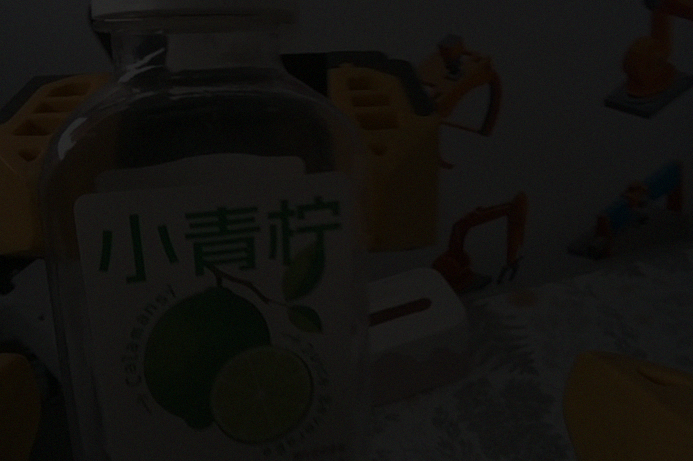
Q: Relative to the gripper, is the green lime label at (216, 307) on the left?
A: yes
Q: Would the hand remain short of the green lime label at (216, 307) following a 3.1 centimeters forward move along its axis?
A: no
